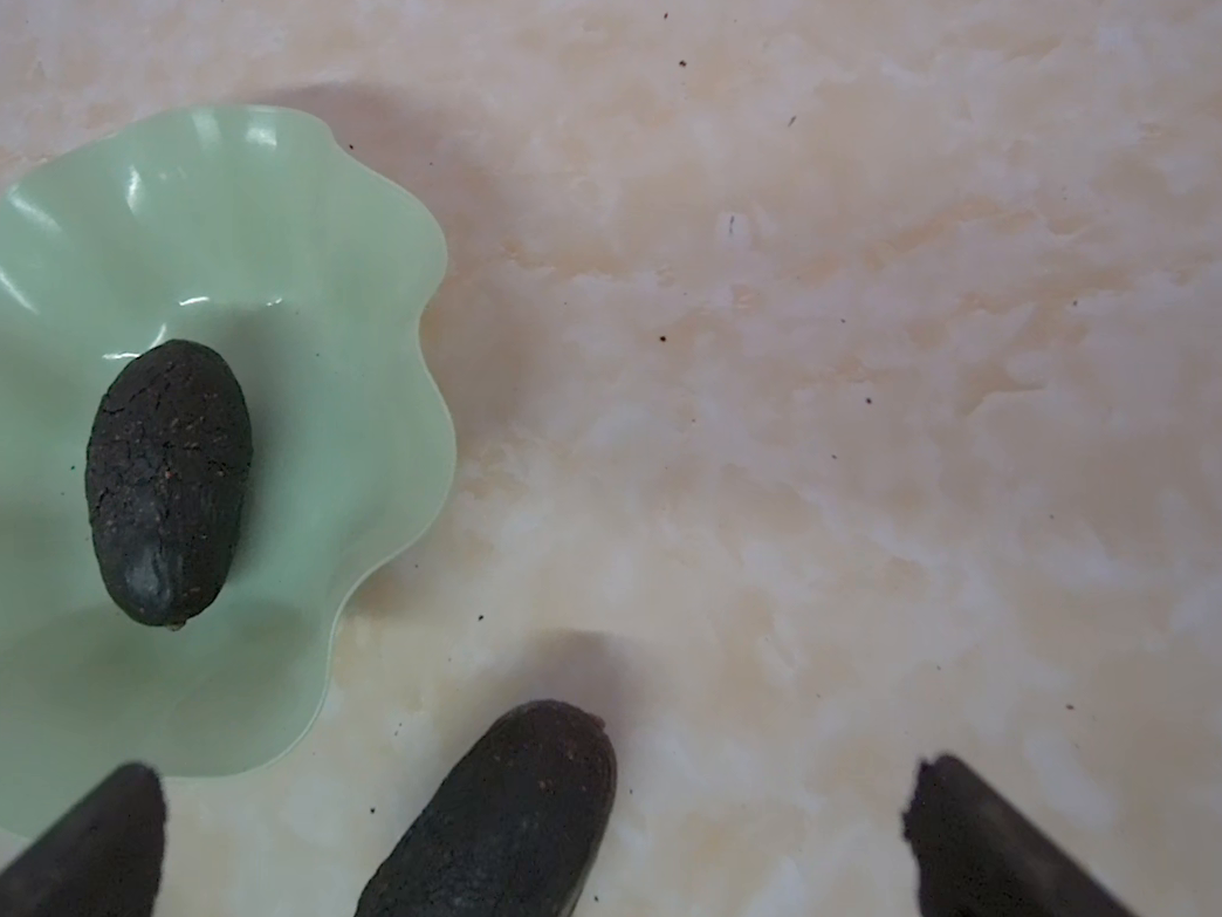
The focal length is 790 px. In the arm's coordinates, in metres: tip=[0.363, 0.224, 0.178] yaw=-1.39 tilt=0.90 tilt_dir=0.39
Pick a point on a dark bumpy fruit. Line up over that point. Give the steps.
Dark bumpy fruit: pixel (479, 884)
Spot straight below the gripper: (658, 750)
Offset right in the picture: about -0.044 m
Offset up in the picture: about -0.028 m
Picture right, in the arm's axes = (cos(yaw), sin(yaw)) = (cos(-1.39), sin(-1.39)) = (0.180, -0.984)
Picture up, in the arm's axes = (-sin(yaw), cos(yaw)) = (0.984, 0.180)
Move = offset right * picture right + offset up * picture up = -0.044 * (0.180, -0.984) + (-0.028) * (0.984, 0.180) = (-0.035, 0.038) m
New position = tip + move = (0.363, 0.224) + (-0.035, 0.038) = (0.328, 0.262) m
Distance to move = sqrt((-0.035)^2 + 0.038^2) = 0.052 m
Lined up before the move (within 0.02 m)? 0.052 >= 0.02, so no
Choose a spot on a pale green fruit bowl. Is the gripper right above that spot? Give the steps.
Pale green fruit bowl: pixel (213, 230)
Spot straight below the gripper: (658, 750)
Offset right in the picture: about -0.160 m
Offset up in the picture: about 0.177 m
Picture right, in the arm's axes = (cos(yaw), sin(yaw)) = (cos(-1.39), sin(-1.39)) = (0.180, -0.984)
Picture up, in the arm's axes = (-sin(yaw), cos(yaw)) = (0.984, 0.180)
Move = offset right * picture right + offset up * picture up = -0.160 * (0.180, -0.984) + 0.177 * (0.984, 0.180) = (0.145, 0.189) m
New position = tip + move = (0.363, 0.224) + (0.145, 0.189) = (0.508, 0.413) m
Distance to move = sqrt(0.145^2 + 0.189^2) = 0.238 m
Lined up (within 0.02 m)? 0.238 >= 0.02, so no
